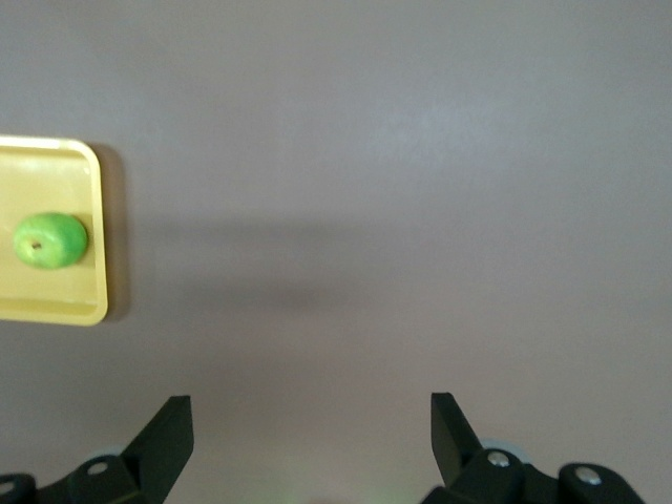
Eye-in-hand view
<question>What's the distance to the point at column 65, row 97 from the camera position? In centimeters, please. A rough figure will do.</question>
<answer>The depth is 56 centimeters.</answer>
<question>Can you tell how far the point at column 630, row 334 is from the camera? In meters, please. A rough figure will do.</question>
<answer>That's 0.56 meters.</answer>
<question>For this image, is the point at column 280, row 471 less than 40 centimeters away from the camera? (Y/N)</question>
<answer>N.</answer>
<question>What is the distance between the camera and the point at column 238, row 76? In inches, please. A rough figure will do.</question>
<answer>21 inches or so.</answer>
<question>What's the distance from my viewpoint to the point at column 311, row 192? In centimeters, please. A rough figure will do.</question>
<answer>It's roughly 56 centimeters from the lens.</answer>
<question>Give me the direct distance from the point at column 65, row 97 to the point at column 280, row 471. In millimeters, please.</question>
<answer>That's roughly 643 millimeters.</answer>
